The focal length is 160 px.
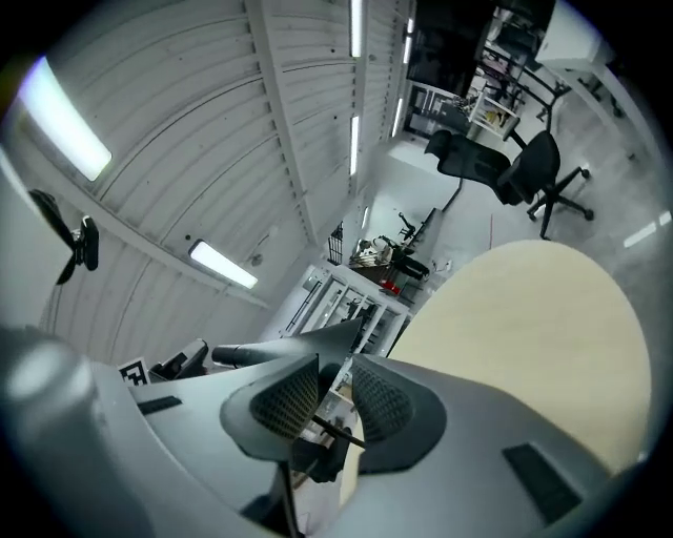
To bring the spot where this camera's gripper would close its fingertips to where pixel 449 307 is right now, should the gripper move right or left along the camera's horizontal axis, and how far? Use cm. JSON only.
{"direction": "right", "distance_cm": 47.3}

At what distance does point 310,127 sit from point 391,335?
12.839ft

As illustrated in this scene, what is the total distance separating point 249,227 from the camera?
2.114 metres

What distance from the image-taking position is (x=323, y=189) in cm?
329.0

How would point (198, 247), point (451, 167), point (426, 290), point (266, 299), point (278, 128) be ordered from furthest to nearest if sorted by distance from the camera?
point (266, 299) → point (426, 290) → point (278, 128) → point (198, 247) → point (451, 167)

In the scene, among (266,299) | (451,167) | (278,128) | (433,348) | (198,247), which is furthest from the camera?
(266,299)

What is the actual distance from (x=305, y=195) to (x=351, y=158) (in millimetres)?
1250

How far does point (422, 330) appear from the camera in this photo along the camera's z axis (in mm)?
685

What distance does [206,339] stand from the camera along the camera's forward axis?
2.222 m

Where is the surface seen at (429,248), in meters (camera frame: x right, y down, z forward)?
(2.699, -0.710, 4.075)

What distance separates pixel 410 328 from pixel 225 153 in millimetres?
2238

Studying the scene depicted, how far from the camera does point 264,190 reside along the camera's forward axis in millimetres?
1995

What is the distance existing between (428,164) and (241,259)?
5139mm

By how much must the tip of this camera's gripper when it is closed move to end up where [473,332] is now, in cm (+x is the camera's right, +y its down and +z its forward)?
(40.1, 11.3, 24.3)

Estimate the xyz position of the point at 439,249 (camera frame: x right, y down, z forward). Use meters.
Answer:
(2.454, -0.563, 3.308)

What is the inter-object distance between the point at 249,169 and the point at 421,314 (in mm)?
2261

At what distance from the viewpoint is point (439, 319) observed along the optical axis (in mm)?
584

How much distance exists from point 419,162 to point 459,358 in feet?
16.797

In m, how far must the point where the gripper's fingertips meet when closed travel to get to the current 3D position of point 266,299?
3.831

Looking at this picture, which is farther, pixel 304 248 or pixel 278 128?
pixel 304 248

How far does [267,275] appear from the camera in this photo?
314.0cm

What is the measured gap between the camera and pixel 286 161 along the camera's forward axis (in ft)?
6.483

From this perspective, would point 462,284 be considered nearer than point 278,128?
Yes

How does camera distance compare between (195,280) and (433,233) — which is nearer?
(195,280)

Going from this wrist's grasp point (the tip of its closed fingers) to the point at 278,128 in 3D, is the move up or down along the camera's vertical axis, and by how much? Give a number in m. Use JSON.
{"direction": "up", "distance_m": 1.847}

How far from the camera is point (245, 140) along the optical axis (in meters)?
1.318

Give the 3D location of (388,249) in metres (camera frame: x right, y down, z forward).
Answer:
(1.148, -0.505, 3.221)
